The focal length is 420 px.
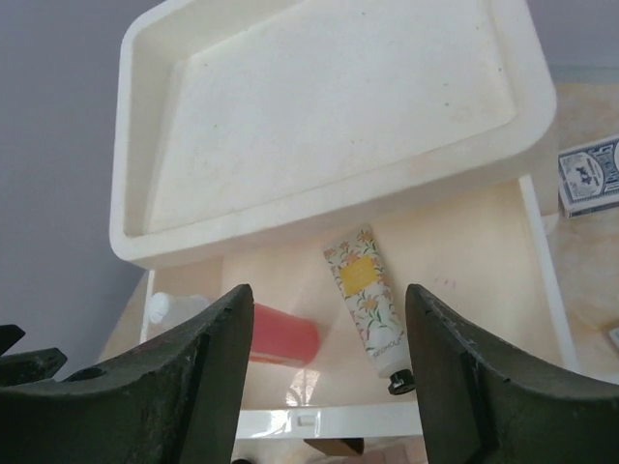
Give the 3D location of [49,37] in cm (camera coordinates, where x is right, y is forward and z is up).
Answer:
(-31.8, 53.5, 24.0)

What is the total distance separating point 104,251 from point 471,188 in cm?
60.7

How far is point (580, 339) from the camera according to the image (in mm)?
339

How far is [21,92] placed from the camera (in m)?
0.527

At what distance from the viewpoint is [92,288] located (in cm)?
65.8

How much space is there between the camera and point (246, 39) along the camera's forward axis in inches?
12.50

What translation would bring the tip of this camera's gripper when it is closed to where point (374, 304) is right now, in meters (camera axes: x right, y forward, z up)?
(0.033, 0.104, -0.023)

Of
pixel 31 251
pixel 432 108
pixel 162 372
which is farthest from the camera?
pixel 31 251

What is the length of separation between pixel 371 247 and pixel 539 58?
0.146m

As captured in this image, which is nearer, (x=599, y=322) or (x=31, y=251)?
(x=599, y=322)

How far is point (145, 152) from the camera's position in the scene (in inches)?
12.06

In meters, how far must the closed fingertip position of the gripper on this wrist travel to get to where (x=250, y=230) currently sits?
0.092

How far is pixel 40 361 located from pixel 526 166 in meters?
0.300

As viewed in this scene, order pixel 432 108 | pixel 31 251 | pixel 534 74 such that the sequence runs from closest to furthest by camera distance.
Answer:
1. pixel 534 74
2. pixel 432 108
3. pixel 31 251

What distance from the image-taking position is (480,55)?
210 mm

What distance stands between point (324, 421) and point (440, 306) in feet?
0.357

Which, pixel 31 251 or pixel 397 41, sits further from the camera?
pixel 31 251

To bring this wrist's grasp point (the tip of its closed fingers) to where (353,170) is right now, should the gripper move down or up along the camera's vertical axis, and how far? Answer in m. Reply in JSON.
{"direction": "up", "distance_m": 0.054}

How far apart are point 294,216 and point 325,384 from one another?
117 millimetres

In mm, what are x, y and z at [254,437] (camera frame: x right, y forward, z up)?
(-27, 209, -102)

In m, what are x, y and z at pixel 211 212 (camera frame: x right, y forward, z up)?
(-0.060, 0.262, 0.012)

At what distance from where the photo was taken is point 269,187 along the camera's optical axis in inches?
9.70

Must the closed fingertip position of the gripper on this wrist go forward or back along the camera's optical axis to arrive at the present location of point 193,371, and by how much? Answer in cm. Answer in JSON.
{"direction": "back", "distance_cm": 6.3}

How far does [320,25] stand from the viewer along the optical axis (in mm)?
282

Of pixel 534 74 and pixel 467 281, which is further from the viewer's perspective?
pixel 467 281

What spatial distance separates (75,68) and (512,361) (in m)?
0.642

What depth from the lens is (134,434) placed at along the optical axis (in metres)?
0.062
